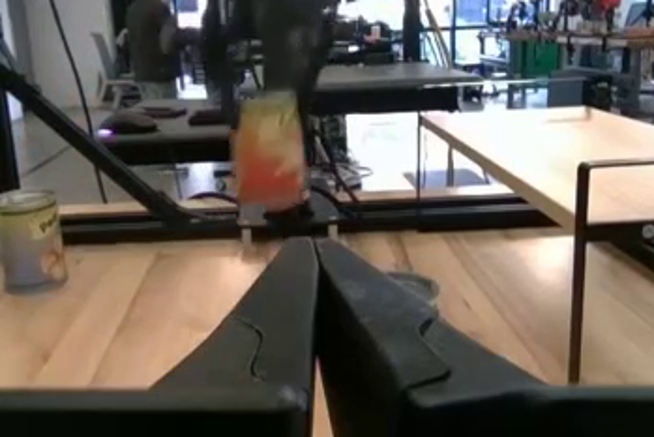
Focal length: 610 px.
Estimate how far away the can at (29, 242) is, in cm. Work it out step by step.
True span ≈ 10.8 cm
Endpoints: (22, 189), (36, 291)
Span in pixels = √((36 - 22)² + (291 - 189)²) = 103 px
Depth = focal length × true span / span in pixels = 610 × 10.8 / 103 = 64.0 cm
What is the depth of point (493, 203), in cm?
79.6
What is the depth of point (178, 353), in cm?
50.7
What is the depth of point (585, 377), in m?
0.442
